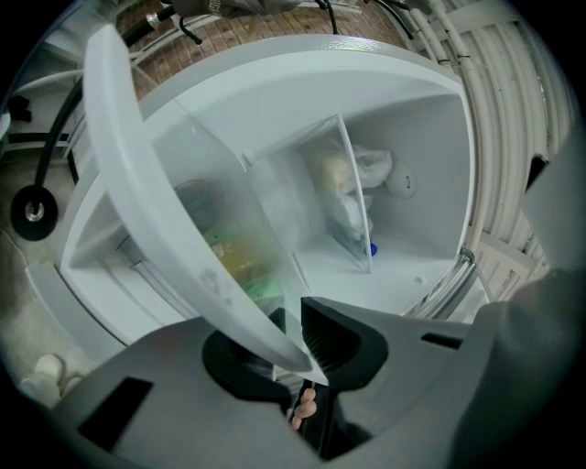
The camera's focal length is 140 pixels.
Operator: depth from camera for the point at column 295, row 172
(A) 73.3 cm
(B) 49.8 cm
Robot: B
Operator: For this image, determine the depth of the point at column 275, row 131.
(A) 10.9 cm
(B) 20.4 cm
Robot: B
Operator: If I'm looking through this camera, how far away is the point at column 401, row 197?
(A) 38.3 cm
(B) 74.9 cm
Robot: A
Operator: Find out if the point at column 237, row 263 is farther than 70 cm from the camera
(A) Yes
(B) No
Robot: B
